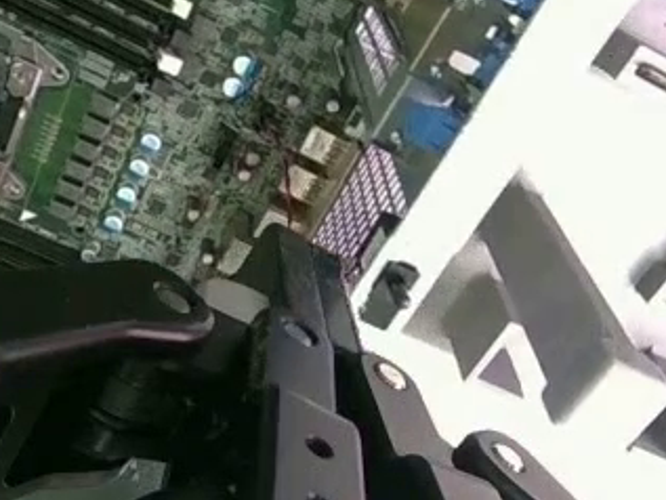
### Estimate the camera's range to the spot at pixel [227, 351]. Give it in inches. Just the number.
4.6

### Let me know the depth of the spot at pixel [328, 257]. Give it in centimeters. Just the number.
16.5

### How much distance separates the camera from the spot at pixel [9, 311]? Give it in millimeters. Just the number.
89

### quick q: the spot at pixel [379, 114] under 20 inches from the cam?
Yes

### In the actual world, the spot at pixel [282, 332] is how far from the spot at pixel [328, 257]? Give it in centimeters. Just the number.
4.7

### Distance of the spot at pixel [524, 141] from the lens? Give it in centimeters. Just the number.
19.6

